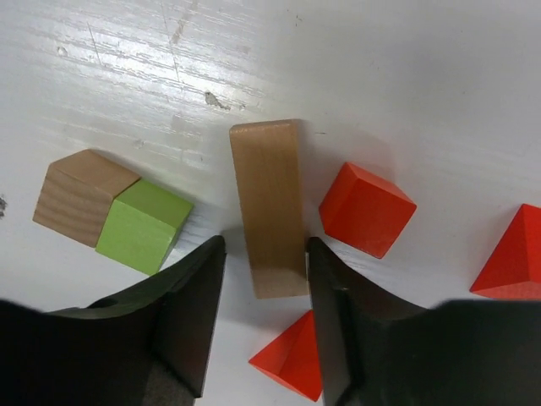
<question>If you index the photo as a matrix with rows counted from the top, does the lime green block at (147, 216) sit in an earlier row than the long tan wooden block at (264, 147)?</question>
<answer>no</answer>
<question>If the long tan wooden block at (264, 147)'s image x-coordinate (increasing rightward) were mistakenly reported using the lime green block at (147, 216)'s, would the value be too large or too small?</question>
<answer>too small</answer>
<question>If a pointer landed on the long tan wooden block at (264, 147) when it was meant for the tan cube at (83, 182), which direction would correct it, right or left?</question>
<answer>left</answer>
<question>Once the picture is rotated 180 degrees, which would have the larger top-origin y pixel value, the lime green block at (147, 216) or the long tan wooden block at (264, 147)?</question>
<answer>the long tan wooden block</answer>
